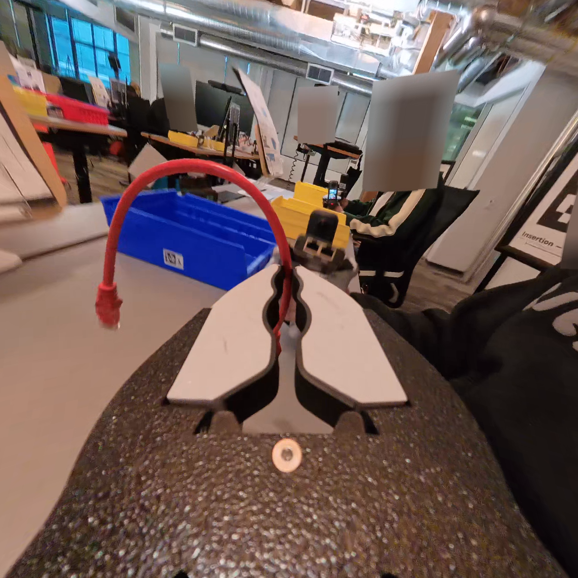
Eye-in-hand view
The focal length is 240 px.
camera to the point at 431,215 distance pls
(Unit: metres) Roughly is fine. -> about 1.12 m
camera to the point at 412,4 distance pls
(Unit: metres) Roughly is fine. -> about 2.56 m
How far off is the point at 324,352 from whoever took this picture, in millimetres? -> about 76 mm
